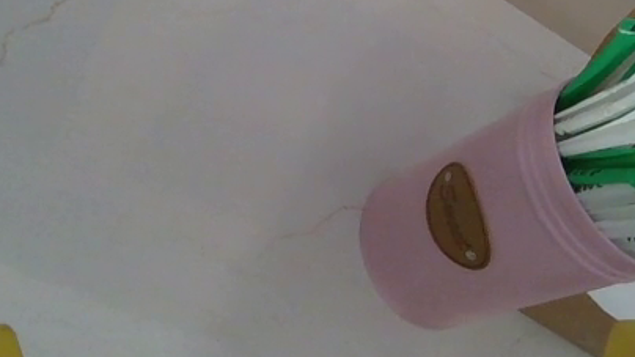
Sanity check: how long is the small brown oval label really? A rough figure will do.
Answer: 54 mm.
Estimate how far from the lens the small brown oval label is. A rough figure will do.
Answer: 328 mm.
